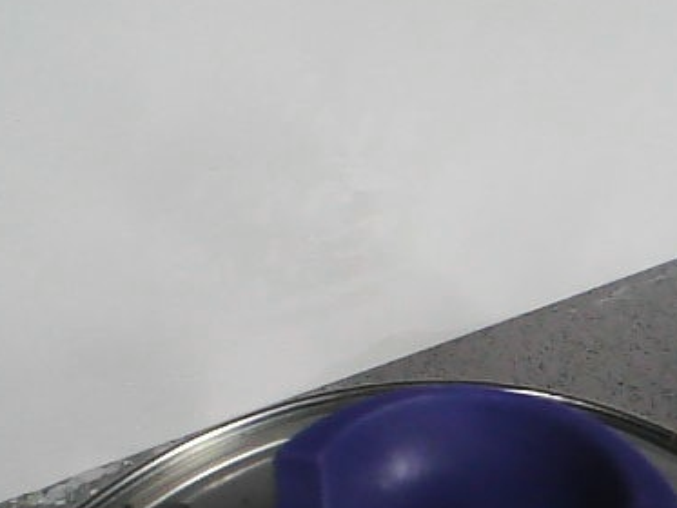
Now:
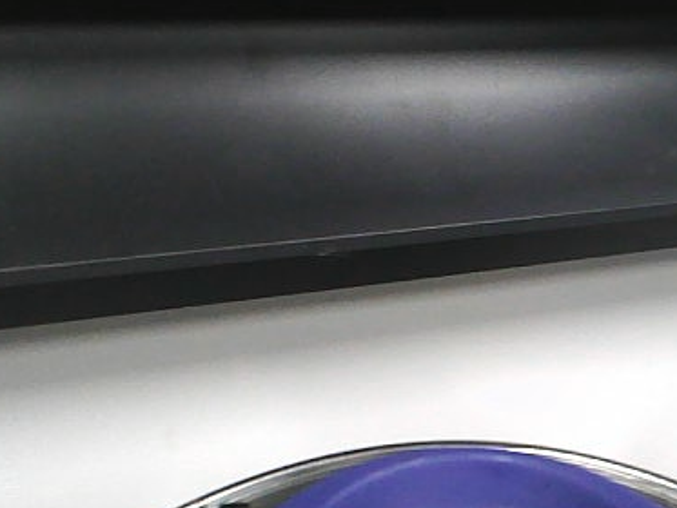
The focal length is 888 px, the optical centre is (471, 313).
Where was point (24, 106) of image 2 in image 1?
out of view
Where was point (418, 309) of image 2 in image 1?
out of view
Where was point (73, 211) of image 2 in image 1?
out of view
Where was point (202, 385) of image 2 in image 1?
out of view
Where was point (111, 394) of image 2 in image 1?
out of view
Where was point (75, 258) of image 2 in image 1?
out of view
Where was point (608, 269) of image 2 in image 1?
out of view
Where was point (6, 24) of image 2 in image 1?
out of view
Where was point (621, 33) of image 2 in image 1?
out of view
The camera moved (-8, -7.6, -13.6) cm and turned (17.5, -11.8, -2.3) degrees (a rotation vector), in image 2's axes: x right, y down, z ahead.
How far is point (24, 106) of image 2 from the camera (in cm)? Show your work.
In image 1: out of view, so can't triangulate
Estimated depth ~ 31.6 cm
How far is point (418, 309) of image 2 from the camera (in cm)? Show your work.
In image 1: out of view, so can't triangulate
Estimated depth ~ 42.9 cm
